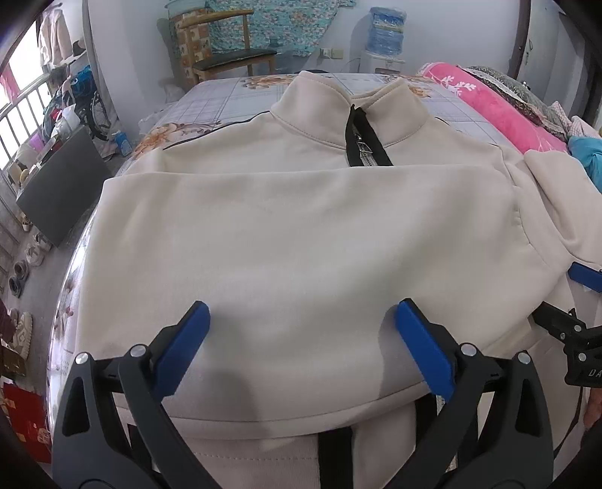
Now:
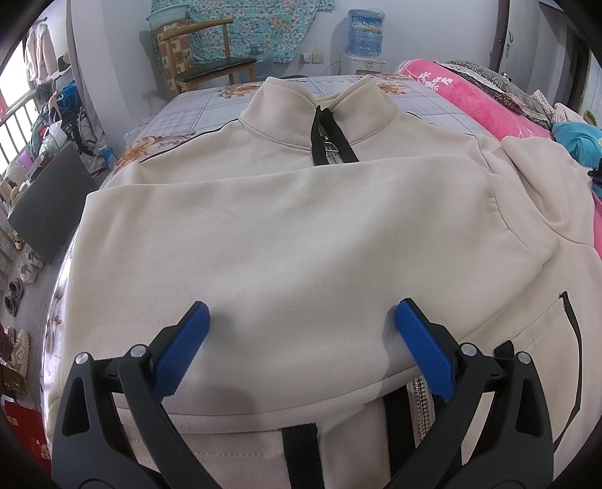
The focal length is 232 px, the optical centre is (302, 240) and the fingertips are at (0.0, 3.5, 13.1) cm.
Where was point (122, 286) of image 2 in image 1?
[144, 280]
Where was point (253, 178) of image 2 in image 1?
[289, 174]
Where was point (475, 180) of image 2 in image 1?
[502, 193]
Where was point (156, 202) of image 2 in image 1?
[183, 193]
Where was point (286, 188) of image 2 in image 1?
[322, 187]
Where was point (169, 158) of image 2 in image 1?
[195, 147]
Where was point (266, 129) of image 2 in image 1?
[300, 124]
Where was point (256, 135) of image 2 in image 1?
[289, 129]
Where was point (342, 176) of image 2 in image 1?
[378, 179]
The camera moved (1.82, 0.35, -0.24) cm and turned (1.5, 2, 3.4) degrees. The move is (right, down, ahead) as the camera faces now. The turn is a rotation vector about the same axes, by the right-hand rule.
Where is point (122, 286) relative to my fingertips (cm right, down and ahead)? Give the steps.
Same point in image 1: (144, 280)
Lens distortion: too large to triangulate
Estimated depth: about 10.9 cm
Right of the camera: about -11.1 cm
Down from the camera: about 2.8 cm
Offset = (right, down, depth) - fingertips = (-11.1, 2.8, 10.9) - (0.0, 3.5, 13.1) = (-11.1, -0.7, -2.2) cm
Would the fingertips close on that exact spot? no
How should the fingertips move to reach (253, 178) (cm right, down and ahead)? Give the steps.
Same point in image 1: (289, 174)
Lens distortion: small
Corrected for the turn = (289, 174) rotated by (-1.5, -2, -3.4) degrees = (277, 181)
Shift in x = 277 - 253 = 24 px
Pixels from centre = 277 - 302 = -25 px
Depth = (focal length * move right - pixels from centre * move ahead) / shift = (232 * 1.82 - (-25) * (-0.24)) / 24 = (422.24 - 6) / 24 = 416.24 / 24 = 17.3 cm
Right of the camera: about -3.8 cm
Down from the camera: about -4.8 cm
Offset = (right, down, depth) - fingertips = (-3.8, -4.8, 17.3) - (0.0, 3.5, 13.1) = (-3.8, -8.3, 4.2) cm
Would the fingertips close on that exact spot? no
